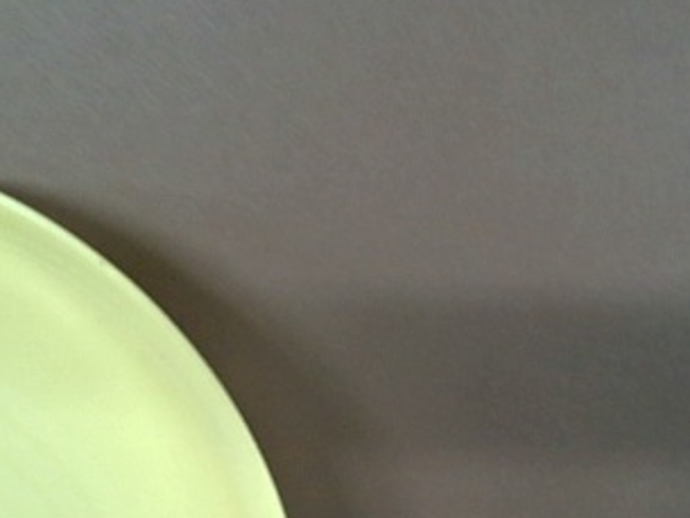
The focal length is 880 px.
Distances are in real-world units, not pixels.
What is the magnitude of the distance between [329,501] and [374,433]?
1.6cm

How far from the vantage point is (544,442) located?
16.6cm

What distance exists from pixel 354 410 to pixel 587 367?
45 mm

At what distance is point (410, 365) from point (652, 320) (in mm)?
47

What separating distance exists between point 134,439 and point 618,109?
0.108 meters

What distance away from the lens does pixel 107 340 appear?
0.520 feet

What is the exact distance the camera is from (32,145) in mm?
165

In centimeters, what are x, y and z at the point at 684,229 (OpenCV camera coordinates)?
(6.3, -0.5, 16.3)

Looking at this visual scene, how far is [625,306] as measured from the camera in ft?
0.539

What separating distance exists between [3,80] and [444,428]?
0.104 m

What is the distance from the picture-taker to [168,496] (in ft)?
0.533

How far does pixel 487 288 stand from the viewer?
0.541ft

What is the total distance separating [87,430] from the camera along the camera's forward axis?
0.534 ft

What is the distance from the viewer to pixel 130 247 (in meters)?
0.166

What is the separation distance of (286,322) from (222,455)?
0.028 m

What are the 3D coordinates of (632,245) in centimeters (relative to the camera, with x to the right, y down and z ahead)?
(5.4, -0.2, 16.4)

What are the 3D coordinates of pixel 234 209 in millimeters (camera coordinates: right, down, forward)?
(-20, -9, 165)

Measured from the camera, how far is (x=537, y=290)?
0.164 meters
